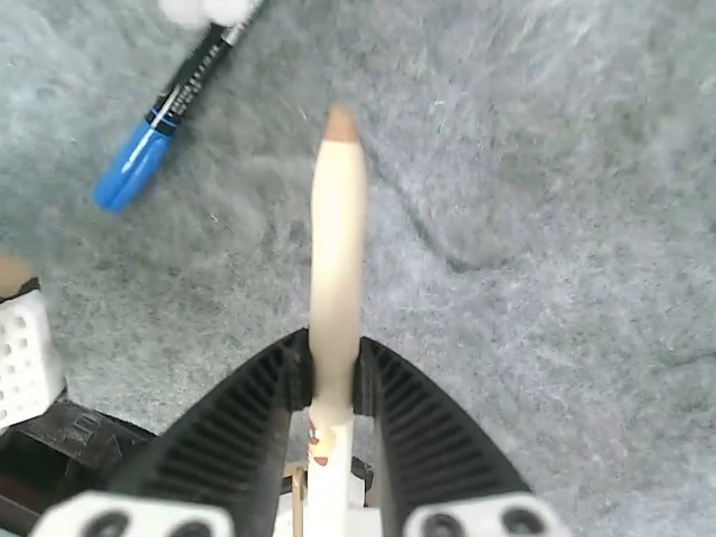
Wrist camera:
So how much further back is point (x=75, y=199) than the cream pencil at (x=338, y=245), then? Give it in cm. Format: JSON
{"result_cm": 9.4}
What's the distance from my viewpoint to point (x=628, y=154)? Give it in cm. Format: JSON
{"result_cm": 19.7}
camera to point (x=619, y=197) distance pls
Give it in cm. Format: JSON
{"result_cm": 20.4}
